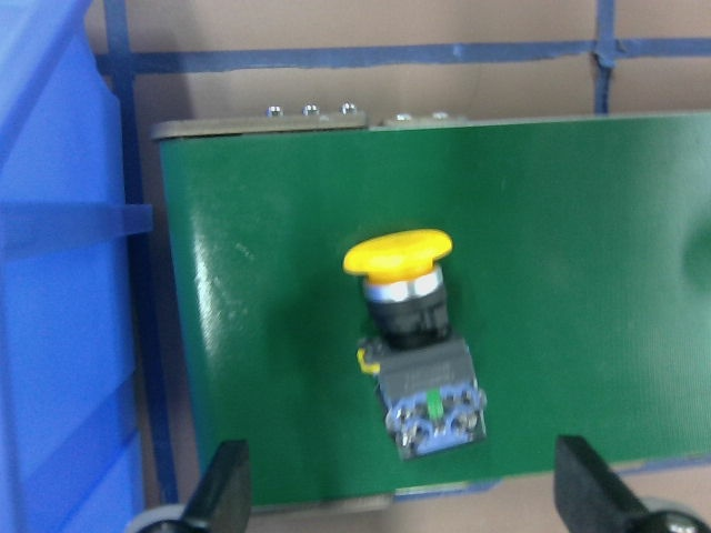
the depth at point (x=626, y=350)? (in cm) 22.0 centimetres
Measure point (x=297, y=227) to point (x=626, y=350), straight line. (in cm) 14.8 centimetres
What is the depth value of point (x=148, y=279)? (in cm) 26.6 centimetres
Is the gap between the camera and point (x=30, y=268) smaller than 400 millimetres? yes
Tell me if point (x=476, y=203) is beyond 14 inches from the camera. no
